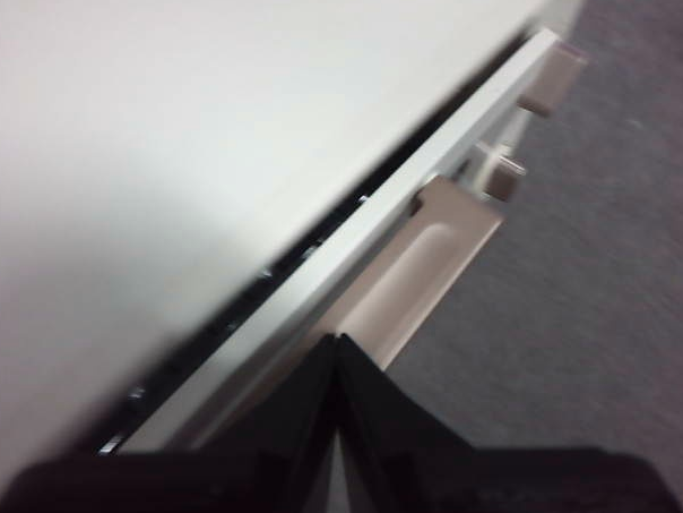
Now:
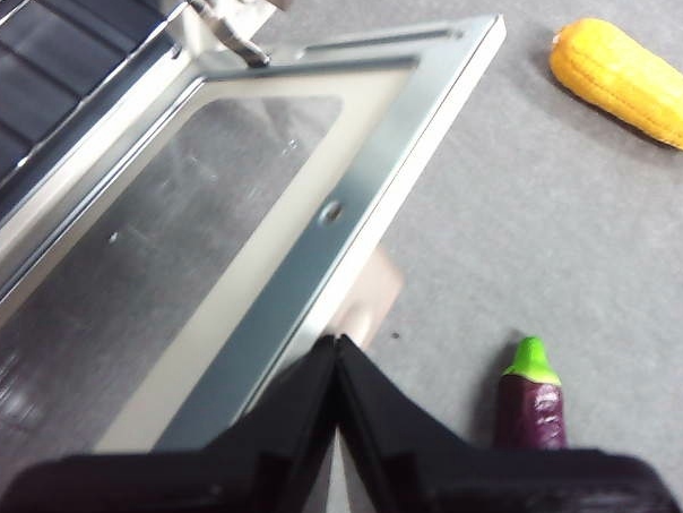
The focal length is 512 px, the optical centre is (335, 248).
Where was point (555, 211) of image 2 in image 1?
out of view
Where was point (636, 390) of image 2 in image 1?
out of view
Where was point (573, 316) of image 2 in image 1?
out of view
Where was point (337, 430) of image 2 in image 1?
on the gripper
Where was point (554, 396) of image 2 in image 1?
out of view
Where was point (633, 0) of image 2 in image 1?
out of view
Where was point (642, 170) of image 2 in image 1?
out of view
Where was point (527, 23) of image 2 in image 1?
out of view
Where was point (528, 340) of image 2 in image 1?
out of view
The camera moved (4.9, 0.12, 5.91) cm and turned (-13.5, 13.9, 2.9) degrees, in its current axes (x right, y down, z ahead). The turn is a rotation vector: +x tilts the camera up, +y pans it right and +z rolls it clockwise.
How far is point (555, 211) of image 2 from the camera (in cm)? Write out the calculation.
In image 1: out of view, so can't triangulate
Estimated depth ≈ 34.0 cm
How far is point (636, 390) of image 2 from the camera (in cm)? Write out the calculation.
In image 1: out of view, so can't triangulate
Estimated depth ≈ 31.2 cm
